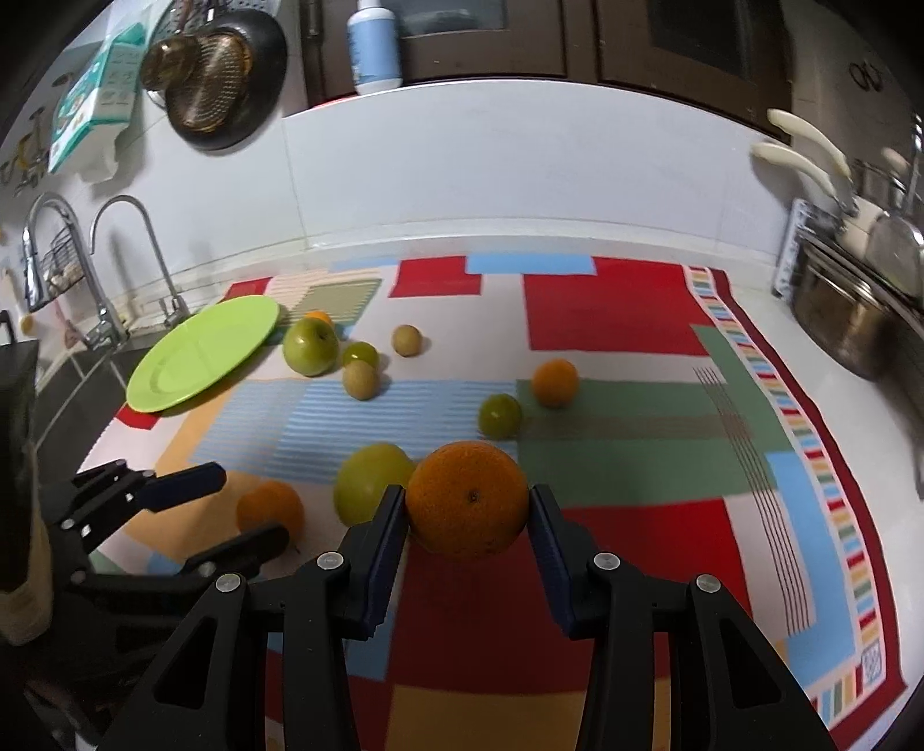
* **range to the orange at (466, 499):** 4 in
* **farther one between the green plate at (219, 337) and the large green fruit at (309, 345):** The green plate
